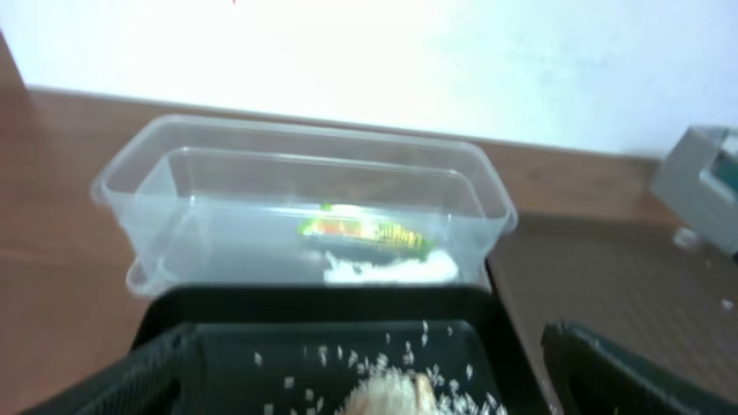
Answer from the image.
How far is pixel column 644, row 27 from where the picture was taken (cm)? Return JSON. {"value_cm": 51.7}
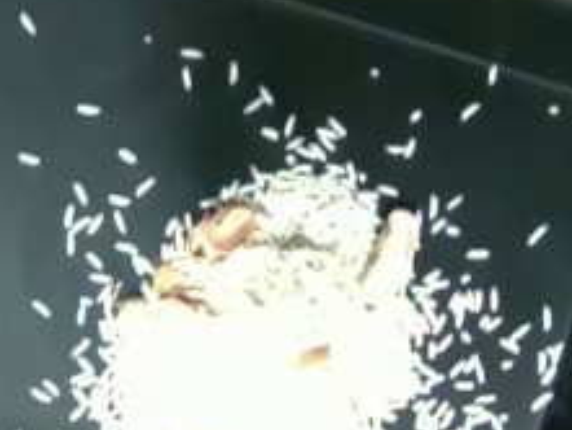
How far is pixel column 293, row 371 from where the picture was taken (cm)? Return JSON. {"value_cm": 24.6}
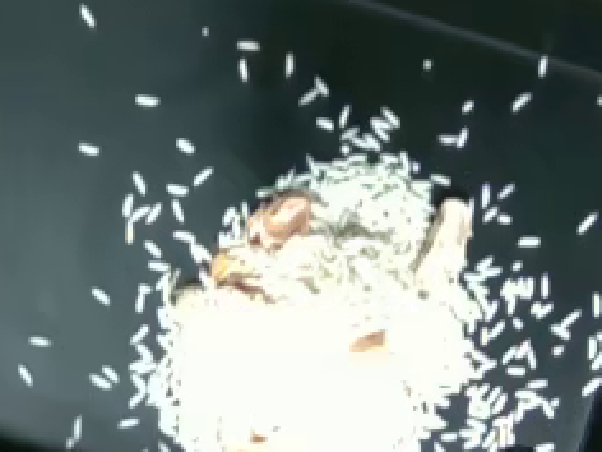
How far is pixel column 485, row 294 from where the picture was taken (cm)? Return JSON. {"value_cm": 26.0}
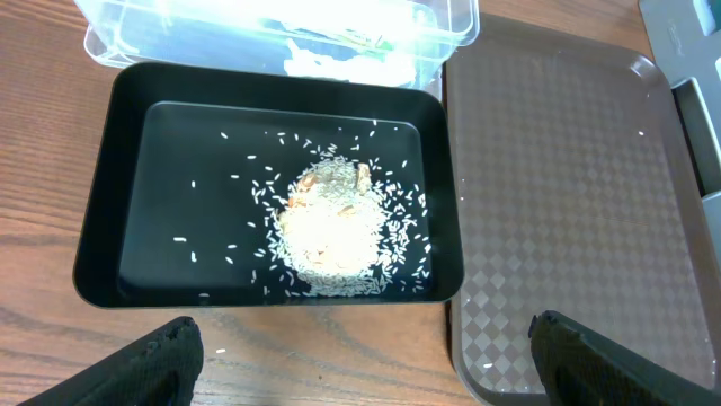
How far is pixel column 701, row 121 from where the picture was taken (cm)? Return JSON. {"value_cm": 42.8}
